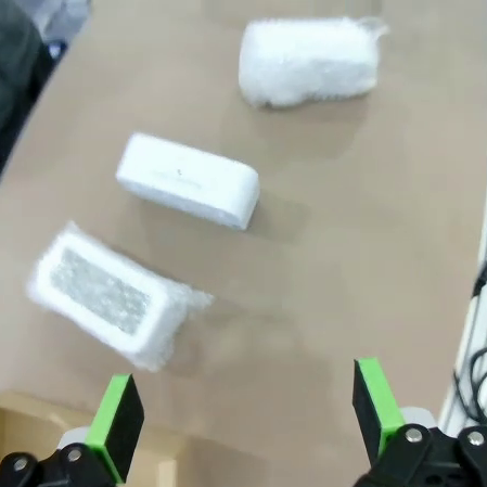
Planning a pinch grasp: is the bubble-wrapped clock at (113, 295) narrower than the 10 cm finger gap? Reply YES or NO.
YES.
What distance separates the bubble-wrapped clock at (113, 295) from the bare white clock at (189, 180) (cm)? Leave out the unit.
12.9
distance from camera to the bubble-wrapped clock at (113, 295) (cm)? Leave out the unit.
35.8
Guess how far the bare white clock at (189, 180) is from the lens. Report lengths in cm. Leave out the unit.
35.3
